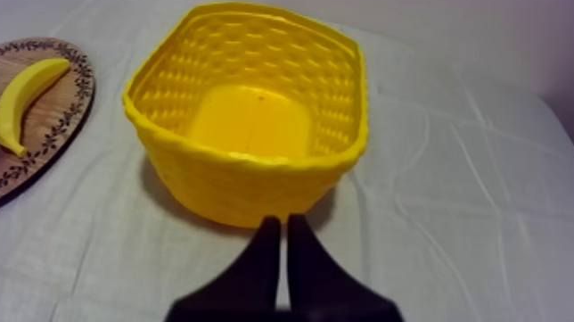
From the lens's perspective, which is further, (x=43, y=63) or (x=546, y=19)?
(x=546, y=19)

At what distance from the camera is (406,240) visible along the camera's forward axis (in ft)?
1.052

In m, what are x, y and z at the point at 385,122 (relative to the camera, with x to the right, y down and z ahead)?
(0.127, -0.050, 0.435)

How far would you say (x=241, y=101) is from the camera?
397 millimetres

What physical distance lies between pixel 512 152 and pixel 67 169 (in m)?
0.602

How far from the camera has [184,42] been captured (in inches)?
12.39

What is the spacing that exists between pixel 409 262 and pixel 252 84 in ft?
0.883

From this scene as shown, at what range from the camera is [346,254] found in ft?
0.976

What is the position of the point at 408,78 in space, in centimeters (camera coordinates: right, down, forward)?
(19.8, -13.6, 53.1)

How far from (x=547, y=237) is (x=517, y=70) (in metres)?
0.445

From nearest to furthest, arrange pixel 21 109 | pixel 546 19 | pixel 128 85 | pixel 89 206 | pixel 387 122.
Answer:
pixel 128 85
pixel 89 206
pixel 21 109
pixel 387 122
pixel 546 19

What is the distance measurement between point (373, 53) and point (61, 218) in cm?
51.9

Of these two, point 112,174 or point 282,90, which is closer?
point 112,174

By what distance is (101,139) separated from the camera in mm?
320

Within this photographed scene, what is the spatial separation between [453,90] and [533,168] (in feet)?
0.637

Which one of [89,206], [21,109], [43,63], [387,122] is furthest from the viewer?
[387,122]

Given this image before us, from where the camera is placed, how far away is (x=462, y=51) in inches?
24.71

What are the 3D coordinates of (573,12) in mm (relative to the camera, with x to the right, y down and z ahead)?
(620, -327, 510)

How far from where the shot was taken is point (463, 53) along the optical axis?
62.9 cm

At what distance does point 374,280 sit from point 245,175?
0.512 feet

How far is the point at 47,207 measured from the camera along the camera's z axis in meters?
0.258

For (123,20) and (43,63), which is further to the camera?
(123,20)

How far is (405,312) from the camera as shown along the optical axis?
268mm
